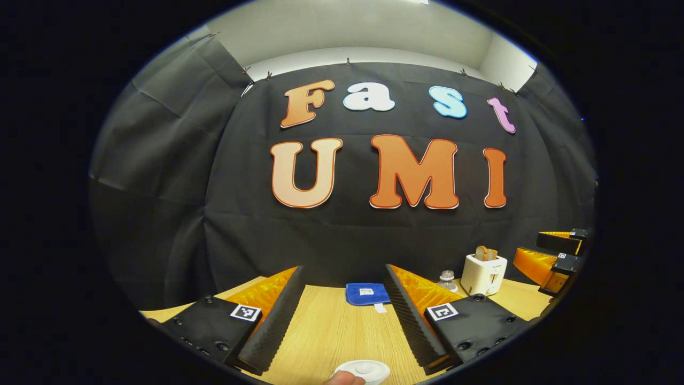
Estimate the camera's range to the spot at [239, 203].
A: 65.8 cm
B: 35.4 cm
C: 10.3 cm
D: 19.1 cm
A: 65.8 cm
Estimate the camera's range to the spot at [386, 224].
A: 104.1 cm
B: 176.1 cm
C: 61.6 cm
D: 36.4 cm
C: 61.6 cm
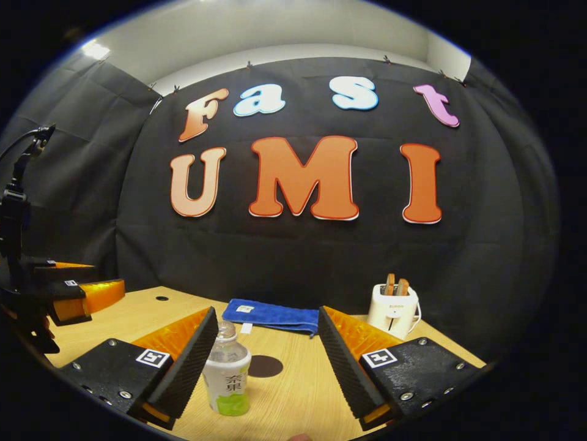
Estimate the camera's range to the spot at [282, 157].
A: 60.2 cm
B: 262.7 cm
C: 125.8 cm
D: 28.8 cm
A: 60.2 cm
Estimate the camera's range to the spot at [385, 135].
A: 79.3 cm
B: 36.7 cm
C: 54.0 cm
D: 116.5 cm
C: 54.0 cm
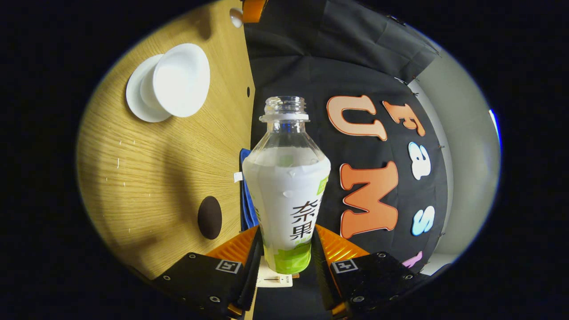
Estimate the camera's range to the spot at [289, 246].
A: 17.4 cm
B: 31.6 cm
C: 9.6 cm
C: 9.6 cm
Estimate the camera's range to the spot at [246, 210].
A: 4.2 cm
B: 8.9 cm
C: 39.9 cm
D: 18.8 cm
C: 39.9 cm
